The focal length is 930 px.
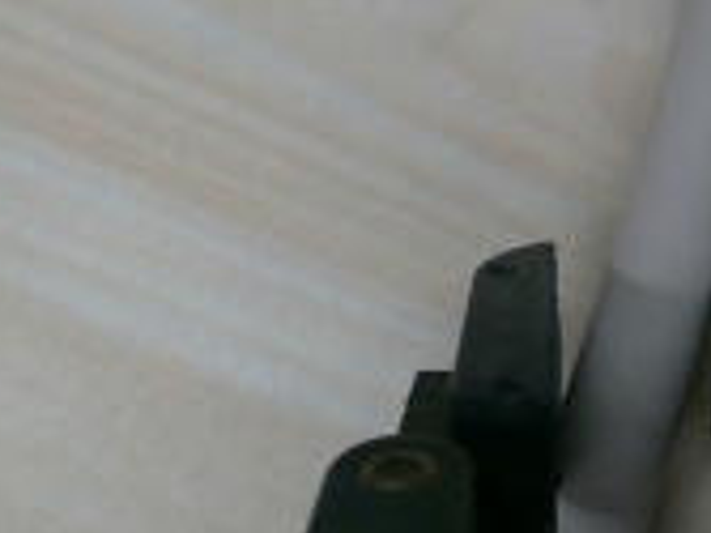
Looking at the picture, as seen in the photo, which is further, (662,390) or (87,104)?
(87,104)

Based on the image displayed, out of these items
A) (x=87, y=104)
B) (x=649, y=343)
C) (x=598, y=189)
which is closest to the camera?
(x=649, y=343)

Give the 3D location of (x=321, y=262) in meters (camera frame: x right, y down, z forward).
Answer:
(-0.004, -0.001, 0.127)

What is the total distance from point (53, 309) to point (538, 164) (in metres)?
0.07

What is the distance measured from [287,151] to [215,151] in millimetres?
10

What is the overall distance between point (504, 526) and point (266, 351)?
0.203ft

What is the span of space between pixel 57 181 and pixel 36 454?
0.04 m

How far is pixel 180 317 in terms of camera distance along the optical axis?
0.13 metres

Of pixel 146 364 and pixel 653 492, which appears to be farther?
pixel 146 364

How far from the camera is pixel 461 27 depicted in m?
0.12

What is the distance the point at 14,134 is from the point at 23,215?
0.01 metres

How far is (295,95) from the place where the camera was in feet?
0.42

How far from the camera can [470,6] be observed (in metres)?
0.12

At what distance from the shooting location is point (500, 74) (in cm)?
11.9

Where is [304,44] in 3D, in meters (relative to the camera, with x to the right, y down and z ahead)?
(-0.006, -0.030, 0.128)

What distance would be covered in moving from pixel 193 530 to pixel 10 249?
0.153ft

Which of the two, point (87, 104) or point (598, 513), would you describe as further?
point (87, 104)

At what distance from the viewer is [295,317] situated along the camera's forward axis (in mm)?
128

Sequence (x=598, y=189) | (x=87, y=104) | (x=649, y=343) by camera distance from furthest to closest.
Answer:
(x=87, y=104), (x=598, y=189), (x=649, y=343)

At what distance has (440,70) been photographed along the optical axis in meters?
0.12

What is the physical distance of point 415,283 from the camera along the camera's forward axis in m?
0.12

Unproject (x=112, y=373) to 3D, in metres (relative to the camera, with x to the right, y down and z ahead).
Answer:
(-0.032, 0.015, 0.136)

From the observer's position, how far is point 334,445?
12.6 centimetres
